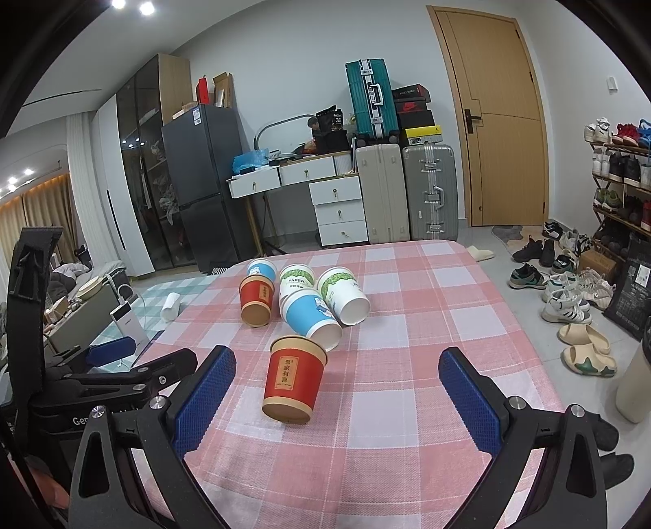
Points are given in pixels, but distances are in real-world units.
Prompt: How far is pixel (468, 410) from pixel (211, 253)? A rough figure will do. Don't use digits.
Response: seven feet

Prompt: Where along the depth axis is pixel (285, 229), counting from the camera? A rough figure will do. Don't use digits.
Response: seven feet

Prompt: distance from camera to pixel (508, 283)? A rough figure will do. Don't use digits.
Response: four feet

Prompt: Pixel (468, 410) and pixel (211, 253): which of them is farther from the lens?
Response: pixel (211, 253)

